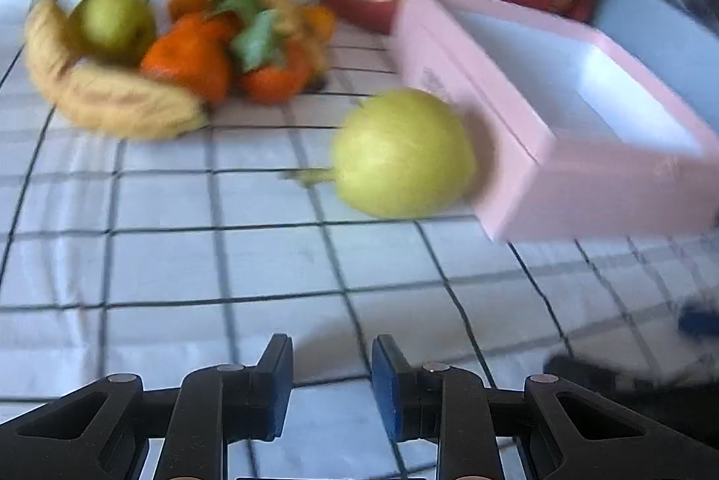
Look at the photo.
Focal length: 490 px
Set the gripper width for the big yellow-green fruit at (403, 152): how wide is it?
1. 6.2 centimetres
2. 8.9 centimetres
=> 1. 6.2 centimetres
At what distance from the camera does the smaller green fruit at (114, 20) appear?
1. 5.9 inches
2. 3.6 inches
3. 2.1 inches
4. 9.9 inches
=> 4. 9.9 inches
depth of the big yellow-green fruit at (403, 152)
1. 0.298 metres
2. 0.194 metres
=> 2. 0.194 metres
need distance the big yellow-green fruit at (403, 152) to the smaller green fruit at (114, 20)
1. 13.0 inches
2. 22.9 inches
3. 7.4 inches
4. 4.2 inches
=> 3. 7.4 inches
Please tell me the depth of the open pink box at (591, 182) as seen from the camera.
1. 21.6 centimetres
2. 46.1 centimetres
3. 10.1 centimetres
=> 1. 21.6 centimetres
